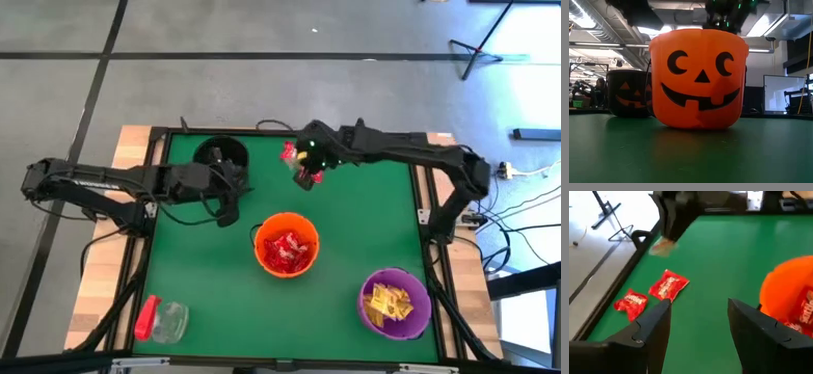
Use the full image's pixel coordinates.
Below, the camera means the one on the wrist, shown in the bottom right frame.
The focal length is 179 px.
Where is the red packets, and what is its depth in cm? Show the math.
Pixel: (668, 285)
Opposite edges: (658, 298), (678, 274)
Size in the image = sqrt((678 - 658)^2 + (298 - 274)^2) = 31 px
True size ≈ 8.2 cm
Distance from the camera = focal length * true size / size in the image = 179 * 8.2 / 31 = 47.3 cm
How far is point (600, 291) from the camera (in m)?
1.744
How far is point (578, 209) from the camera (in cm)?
329.5
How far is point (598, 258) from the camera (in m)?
2.133
